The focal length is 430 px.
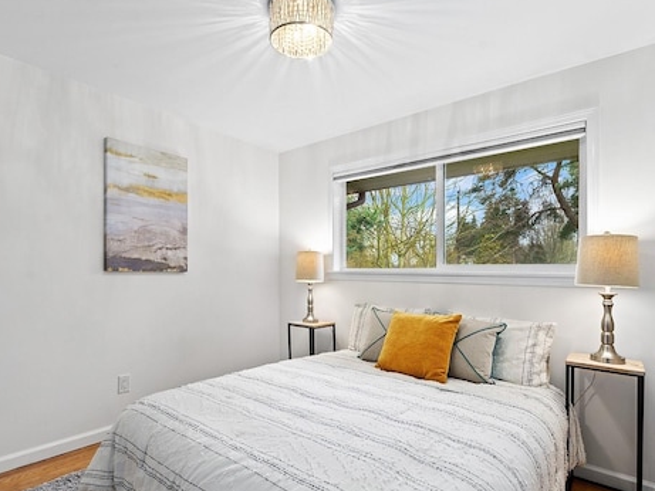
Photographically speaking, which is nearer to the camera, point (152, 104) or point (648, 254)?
point (648, 254)

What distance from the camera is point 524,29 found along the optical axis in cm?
226

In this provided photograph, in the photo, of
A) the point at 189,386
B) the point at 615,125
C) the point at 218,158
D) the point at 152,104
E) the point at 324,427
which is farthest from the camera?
the point at 218,158

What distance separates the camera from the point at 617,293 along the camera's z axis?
247 cm

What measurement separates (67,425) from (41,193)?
1.45 meters

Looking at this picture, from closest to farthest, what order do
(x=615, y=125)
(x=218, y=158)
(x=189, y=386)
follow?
1. (x=189, y=386)
2. (x=615, y=125)
3. (x=218, y=158)

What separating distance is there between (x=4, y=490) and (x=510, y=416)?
8.27ft

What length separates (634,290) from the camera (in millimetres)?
2450

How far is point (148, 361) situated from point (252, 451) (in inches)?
75.3

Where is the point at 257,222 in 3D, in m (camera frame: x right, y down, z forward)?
(-0.66, -0.22, 3.98)

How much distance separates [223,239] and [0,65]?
1907mm

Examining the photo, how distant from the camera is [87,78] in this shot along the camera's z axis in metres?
2.62

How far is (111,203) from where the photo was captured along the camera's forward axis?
281cm

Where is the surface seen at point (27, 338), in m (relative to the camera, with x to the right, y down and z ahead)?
(-1.77, 0.55, 2.37)

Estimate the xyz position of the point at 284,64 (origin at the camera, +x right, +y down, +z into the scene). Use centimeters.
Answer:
(-26, -107, 254)

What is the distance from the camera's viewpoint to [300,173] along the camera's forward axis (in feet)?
13.3

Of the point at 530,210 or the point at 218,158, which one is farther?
the point at 218,158

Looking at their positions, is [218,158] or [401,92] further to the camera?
[218,158]

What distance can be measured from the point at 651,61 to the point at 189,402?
2920 mm

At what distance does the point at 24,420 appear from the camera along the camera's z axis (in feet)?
7.68

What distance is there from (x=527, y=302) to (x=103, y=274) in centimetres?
275

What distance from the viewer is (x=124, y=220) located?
9.45ft

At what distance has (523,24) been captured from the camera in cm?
222
